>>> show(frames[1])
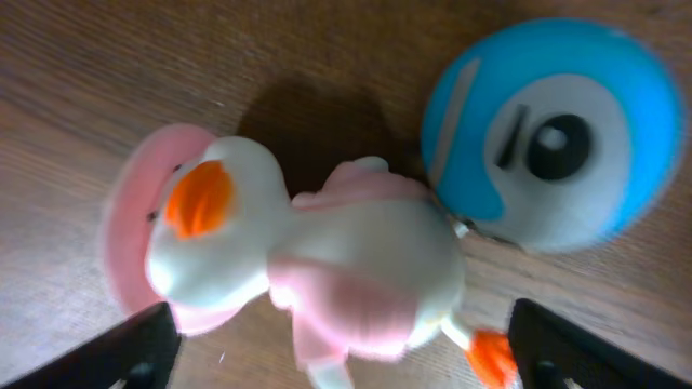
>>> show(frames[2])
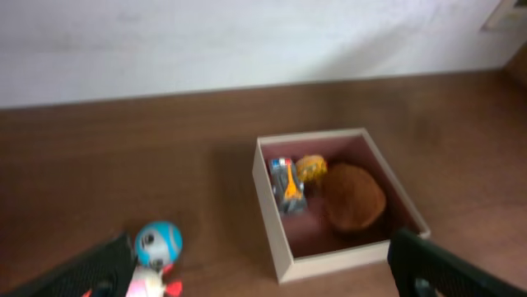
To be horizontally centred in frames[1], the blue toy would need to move left.
